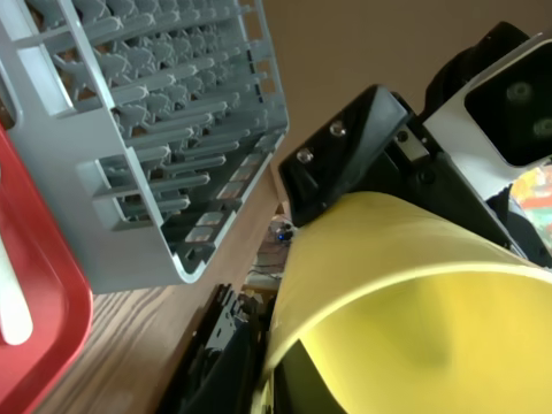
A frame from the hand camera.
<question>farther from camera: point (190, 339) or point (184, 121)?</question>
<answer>Point (190, 339)</answer>
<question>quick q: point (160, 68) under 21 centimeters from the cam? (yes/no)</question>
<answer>No</answer>
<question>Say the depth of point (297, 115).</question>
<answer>79.9 centimeters</answer>
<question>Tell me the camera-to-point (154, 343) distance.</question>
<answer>42.2 centimeters</answer>
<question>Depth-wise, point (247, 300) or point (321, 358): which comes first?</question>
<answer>Point (321, 358)</answer>
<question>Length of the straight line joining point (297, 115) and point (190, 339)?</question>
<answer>50.7 centimeters</answer>
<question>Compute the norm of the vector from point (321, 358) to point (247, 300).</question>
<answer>53.5 centimeters</answer>
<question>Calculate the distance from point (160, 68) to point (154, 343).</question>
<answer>33.8 centimeters</answer>
